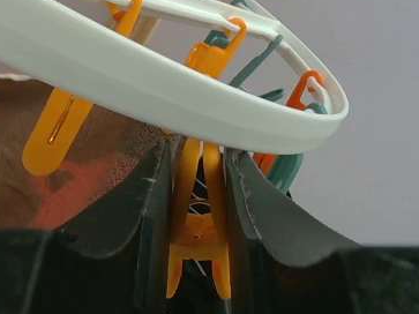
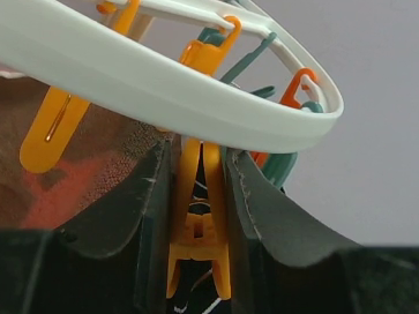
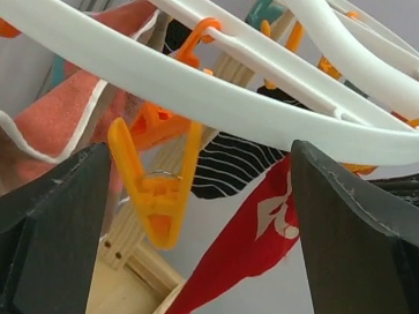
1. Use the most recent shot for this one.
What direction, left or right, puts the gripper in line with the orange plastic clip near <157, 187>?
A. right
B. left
B
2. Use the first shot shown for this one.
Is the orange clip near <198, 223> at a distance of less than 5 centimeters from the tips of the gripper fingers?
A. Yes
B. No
A
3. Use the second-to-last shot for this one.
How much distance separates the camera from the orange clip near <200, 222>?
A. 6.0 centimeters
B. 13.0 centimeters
B
